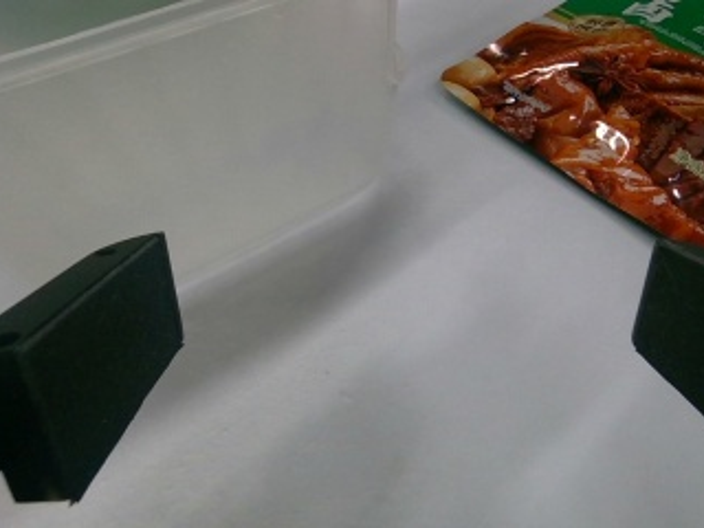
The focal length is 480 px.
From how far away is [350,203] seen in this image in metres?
0.192

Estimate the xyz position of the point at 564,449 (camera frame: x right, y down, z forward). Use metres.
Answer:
(0.063, 0.055, 0.137)

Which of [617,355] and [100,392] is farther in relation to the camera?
[617,355]

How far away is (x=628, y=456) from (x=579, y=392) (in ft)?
0.071

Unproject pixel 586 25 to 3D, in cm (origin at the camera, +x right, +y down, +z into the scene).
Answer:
(11.8, -12.0, 23.3)

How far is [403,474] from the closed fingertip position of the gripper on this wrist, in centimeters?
6.4

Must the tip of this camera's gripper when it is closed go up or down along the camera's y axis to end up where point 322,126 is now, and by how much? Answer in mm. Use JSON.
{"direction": "up", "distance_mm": 45}

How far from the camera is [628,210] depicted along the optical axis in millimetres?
177

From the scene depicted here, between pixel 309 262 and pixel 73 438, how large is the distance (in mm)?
116

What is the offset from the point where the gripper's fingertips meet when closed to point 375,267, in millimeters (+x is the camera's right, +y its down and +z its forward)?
(-6, -1, 64)

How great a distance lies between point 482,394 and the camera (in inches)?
5.81

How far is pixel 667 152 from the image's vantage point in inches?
7.27

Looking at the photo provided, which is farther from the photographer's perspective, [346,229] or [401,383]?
[346,229]

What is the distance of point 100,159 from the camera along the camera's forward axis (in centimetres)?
11.6

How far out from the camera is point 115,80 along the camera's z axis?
0.104m

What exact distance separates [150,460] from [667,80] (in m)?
0.251

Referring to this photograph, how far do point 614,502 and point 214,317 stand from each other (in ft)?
0.443

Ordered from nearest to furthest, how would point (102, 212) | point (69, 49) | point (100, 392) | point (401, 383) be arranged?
point (100, 392)
point (69, 49)
point (102, 212)
point (401, 383)

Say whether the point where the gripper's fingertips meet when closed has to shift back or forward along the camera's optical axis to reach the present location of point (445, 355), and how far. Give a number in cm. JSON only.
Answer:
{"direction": "forward", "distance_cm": 4.4}

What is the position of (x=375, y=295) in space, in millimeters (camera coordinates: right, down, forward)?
(8, 11, 169)

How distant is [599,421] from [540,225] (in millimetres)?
75

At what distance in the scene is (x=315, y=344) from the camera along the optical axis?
0.524ft

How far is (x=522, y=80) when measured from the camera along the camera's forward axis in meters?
0.216

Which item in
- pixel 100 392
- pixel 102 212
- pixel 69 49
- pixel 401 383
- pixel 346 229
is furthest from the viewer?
pixel 346 229

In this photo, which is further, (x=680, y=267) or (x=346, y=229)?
(x=346, y=229)

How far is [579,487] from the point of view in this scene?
5.18 inches
